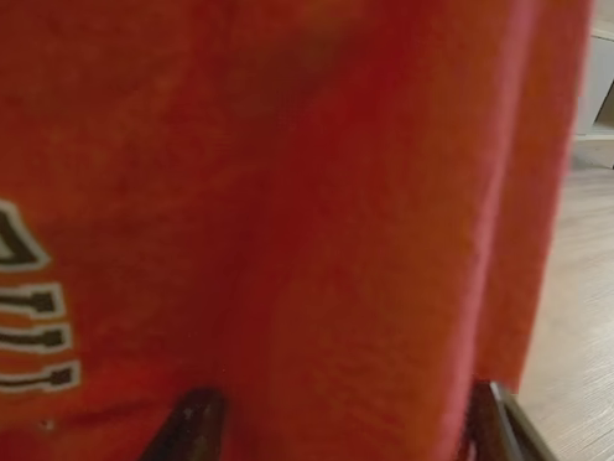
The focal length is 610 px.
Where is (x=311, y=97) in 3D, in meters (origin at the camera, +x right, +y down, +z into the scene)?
(0.001, -0.019, 0.094)

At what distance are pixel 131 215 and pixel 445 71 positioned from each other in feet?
0.166

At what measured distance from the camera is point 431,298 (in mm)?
91

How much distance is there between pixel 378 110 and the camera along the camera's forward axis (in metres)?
0.089

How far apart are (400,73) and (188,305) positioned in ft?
0.171

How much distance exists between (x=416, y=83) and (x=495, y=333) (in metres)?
0.051

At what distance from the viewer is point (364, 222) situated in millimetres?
90

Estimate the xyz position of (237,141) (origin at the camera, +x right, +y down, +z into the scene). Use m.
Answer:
(-0.011, -0.013, 0.096)

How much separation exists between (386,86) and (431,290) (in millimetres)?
30

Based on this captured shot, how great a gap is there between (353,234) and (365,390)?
0.024 meters

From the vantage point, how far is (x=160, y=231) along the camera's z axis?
99mm

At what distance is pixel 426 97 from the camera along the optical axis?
0.087 metres

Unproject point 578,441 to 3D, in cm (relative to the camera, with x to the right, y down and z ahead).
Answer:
(43.9, 34.0, 93.7)

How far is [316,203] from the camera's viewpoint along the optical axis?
0.093 metres

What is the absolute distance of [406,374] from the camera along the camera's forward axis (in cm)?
9.2

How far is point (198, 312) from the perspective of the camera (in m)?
0.108

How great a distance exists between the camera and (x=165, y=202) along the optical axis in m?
0.097
